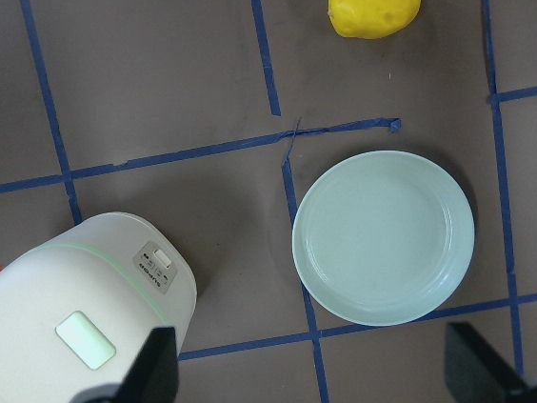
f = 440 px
Determine the physical width of the button located at x=86, y=338.
26 millimetres.

How far away does the button located at x=86, y=338 sit from the point where this was shot?
328 millimetres.

How long is the button located at x=86, y=338 at its longest point?
44 millimetres.

